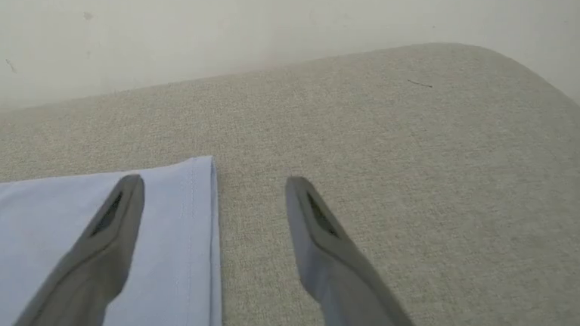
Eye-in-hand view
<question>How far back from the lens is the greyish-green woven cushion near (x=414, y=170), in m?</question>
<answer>about 0.267 metres</answer>
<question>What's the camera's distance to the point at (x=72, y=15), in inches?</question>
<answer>about 16.1 inches</answer>
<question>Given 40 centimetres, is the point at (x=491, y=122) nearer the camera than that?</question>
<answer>yes</answer>
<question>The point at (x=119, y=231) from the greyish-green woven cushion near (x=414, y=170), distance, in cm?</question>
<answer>about 22.1 centimetres</answer>
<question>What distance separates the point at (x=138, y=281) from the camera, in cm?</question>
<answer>about 19.7 centimetres</answer>
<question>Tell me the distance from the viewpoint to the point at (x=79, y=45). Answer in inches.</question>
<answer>about 17.2 inches</answer>
